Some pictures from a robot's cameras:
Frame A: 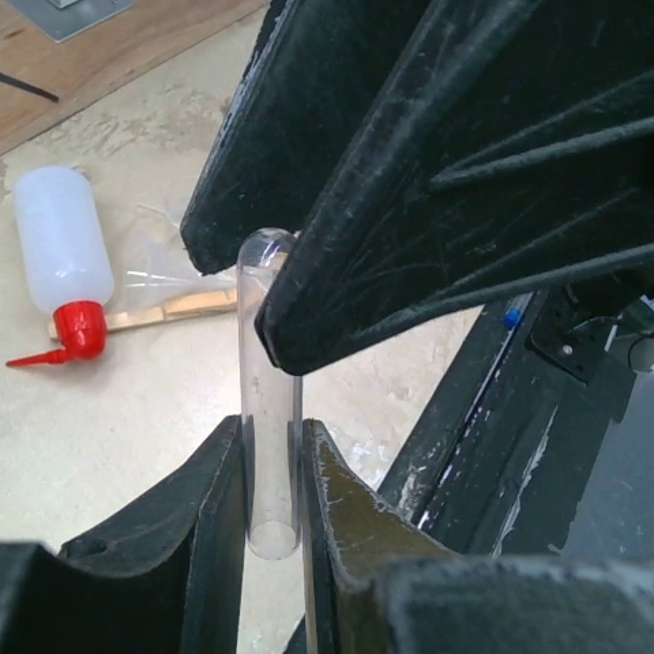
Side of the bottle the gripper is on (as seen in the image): right
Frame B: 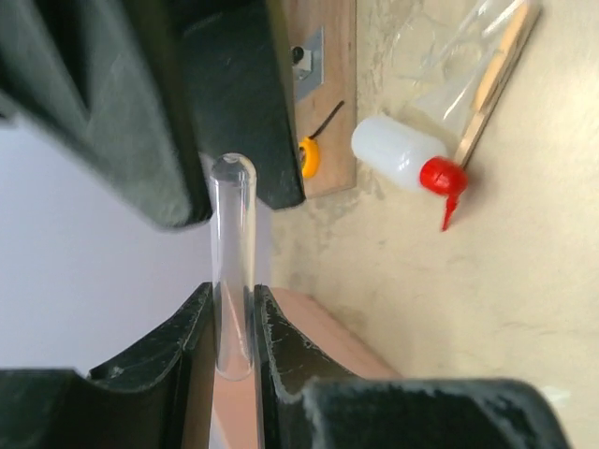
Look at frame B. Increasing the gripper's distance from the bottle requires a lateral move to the left.
